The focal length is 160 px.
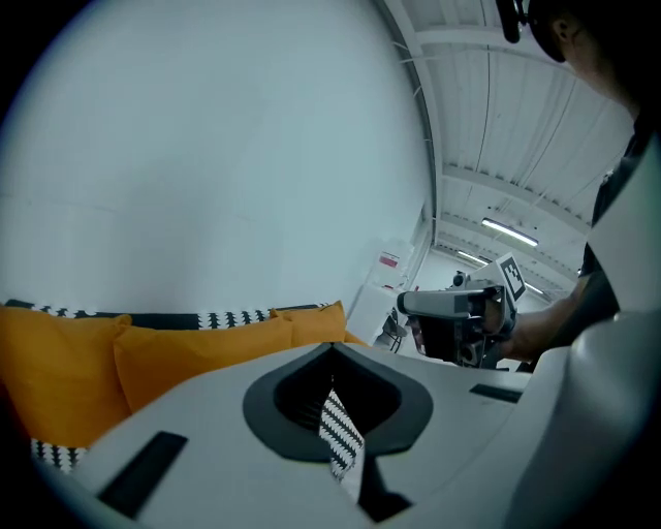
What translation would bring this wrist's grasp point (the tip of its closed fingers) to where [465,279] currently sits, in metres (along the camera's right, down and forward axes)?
(0.192, -0.033, 0.075)

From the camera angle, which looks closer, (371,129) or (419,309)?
(419,309)

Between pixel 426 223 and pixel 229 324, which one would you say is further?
pixel 426 223

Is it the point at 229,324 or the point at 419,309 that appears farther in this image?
the point at 229,324

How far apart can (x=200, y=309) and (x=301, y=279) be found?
0.48m

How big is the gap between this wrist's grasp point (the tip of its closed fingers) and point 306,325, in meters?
0.60

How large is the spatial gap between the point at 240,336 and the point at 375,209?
1.17 meters

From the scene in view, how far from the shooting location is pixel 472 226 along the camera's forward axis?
2957mm

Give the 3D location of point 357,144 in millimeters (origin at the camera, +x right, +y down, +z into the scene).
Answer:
(167, -692, 750)

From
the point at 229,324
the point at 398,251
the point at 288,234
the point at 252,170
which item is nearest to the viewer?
the point at 252,170

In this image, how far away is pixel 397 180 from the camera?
1.27 meters

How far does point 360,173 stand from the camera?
2.831 ft

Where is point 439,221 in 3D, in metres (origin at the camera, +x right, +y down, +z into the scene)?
(2.942, -1.171, 3.561)

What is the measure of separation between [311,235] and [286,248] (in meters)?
0.15

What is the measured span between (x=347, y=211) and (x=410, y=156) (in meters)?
1.19

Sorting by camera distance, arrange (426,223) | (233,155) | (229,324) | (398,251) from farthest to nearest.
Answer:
(426,223) > (398,251) > (229,324) > (233,155)

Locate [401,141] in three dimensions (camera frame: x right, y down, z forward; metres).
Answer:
(0.644, -1.106, 1.094)

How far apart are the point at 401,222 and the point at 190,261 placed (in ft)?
6.35

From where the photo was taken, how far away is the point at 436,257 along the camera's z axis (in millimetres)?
4535

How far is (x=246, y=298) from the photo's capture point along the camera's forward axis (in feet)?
1.97

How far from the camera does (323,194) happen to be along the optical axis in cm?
72.0

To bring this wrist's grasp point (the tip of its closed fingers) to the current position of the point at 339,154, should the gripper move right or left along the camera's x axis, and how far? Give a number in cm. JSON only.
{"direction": "right", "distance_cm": 4.6}

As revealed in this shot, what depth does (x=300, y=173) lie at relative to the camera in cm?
57.9

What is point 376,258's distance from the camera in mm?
1454

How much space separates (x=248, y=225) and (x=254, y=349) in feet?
1.36

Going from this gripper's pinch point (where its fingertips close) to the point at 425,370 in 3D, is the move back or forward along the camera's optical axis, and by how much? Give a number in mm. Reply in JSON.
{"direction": "back", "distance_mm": 55}

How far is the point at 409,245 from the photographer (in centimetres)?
130.8
